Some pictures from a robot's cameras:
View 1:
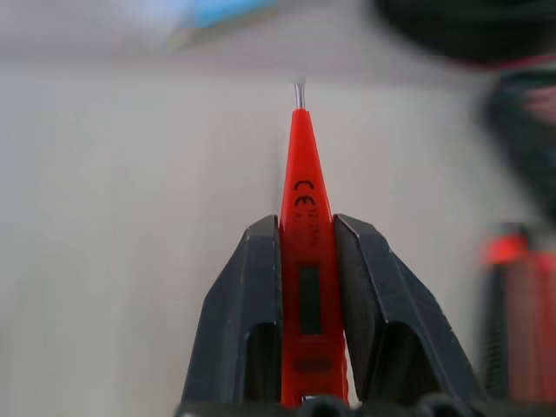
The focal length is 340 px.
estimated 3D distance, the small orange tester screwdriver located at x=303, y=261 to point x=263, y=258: 1.4 centimeters
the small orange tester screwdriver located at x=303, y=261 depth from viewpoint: 8.4 centimeters
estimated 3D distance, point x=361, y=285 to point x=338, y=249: 2.0 centimeters
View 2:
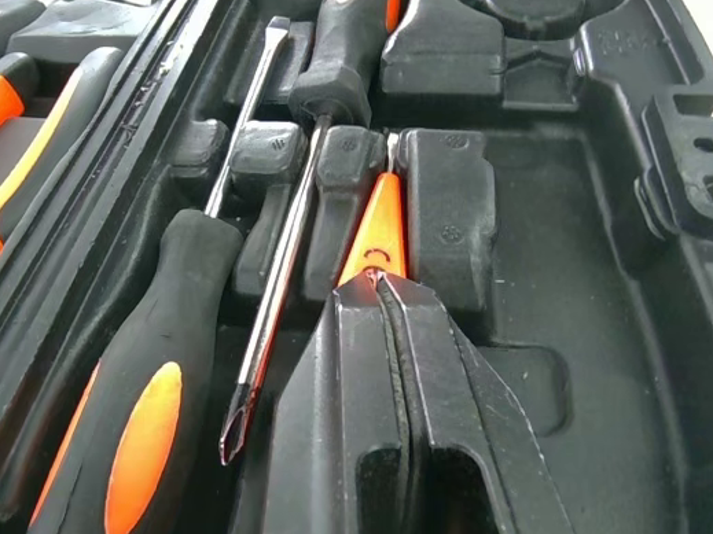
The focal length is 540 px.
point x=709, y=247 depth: 10.7 centimeters
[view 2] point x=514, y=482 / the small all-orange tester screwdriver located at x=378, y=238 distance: 6.7 centimeters
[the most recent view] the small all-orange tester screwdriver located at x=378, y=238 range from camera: 11.6 centimeters
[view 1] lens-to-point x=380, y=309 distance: 6.1 centimeters
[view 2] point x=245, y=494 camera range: 9.5 centimeters
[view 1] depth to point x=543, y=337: 13.5 centimeters
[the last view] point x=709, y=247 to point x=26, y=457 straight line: 13.2 centimeters
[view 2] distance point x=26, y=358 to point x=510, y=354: 9.5 centimeters
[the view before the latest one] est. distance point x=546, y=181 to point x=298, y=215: 16.6 centimeters
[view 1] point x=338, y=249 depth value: 8.7 centimeters
